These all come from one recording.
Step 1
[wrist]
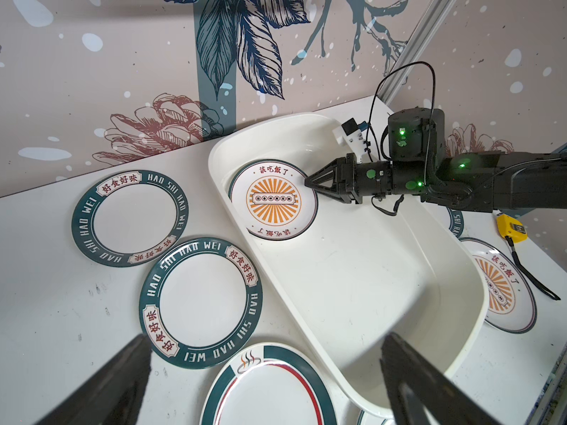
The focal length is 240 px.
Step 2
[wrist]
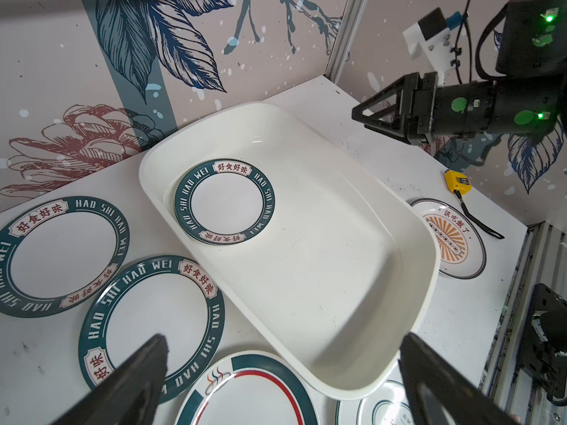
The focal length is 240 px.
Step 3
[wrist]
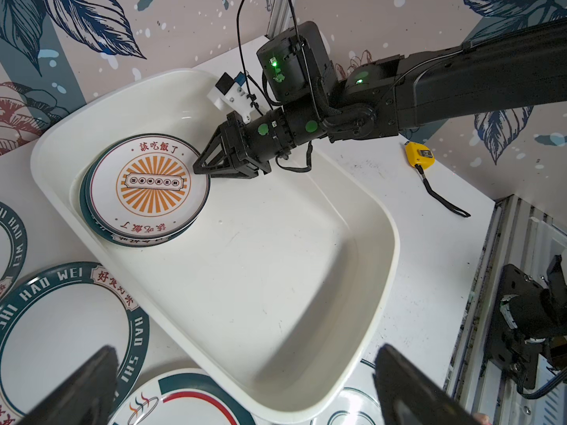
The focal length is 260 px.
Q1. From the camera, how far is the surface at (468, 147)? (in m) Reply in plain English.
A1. It's 0.698 metres away.

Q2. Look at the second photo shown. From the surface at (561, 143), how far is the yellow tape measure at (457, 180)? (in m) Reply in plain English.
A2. Estimated: 0.201 metres.

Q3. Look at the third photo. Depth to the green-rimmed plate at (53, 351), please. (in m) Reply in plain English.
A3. Close to 0.273 metres.

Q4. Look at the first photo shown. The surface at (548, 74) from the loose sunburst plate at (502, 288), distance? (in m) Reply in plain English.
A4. 0.442 metres

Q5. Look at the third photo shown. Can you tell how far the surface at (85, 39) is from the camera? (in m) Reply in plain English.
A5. It's 0.381 metres away.

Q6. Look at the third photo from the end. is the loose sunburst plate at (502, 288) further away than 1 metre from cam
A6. No.

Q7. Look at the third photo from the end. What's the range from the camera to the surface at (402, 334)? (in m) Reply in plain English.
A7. Around 0.427 metres.

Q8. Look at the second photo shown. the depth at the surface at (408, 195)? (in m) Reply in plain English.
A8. About 0.575 metres from the camera.

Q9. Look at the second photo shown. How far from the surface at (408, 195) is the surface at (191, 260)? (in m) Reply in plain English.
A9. 0.498 metres

